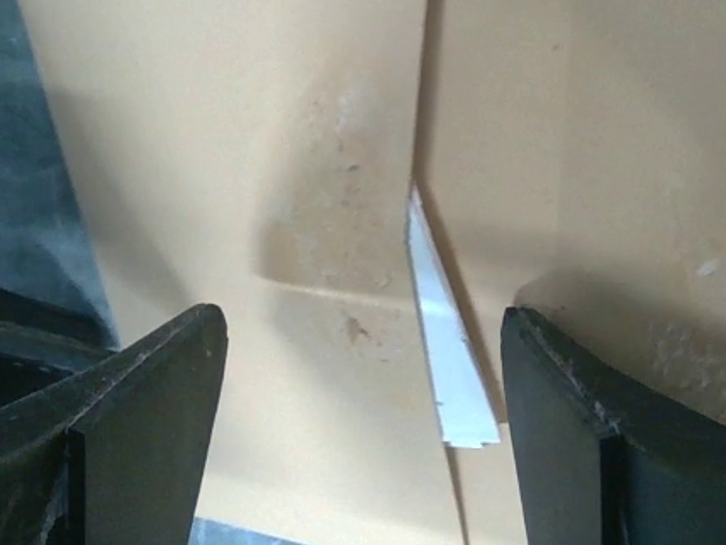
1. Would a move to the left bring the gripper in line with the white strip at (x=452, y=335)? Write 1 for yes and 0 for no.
0
